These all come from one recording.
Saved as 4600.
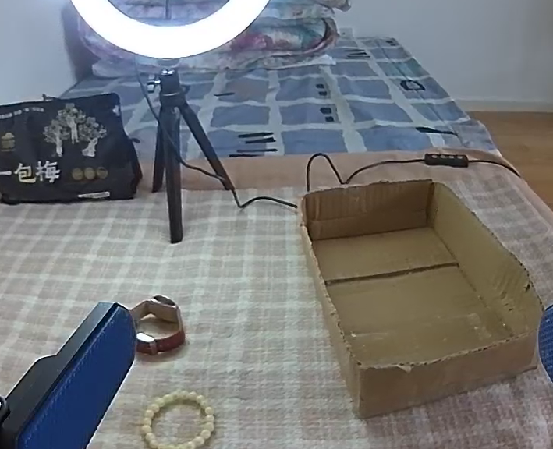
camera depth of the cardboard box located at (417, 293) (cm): 46.0
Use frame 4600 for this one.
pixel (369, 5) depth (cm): 160.0
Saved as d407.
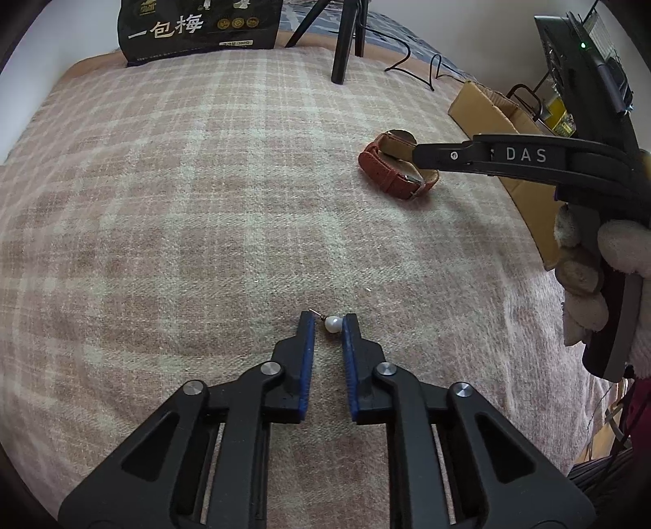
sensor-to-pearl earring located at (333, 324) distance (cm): 11.8
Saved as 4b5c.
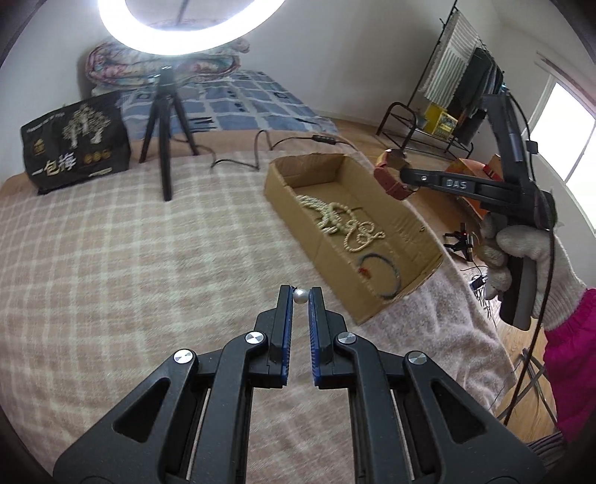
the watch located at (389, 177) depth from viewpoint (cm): 21.3
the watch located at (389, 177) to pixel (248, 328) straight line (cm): 21.0
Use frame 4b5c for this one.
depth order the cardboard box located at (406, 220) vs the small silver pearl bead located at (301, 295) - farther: cardboard box
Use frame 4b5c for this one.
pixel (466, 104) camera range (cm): 142.1
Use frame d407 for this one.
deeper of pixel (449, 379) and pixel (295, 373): pixel (449, 379)
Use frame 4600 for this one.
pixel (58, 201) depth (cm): 64.9
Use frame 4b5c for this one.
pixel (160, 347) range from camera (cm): 17.5
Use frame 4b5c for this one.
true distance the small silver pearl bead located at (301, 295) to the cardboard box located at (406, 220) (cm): 28.9
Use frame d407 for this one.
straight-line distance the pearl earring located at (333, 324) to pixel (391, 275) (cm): 4.7
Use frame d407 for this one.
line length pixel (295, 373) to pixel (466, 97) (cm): 34.6
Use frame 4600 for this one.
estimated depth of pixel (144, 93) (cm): 109.3
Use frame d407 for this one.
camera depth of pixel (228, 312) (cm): 11.3
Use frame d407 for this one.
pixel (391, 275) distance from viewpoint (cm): 14.3
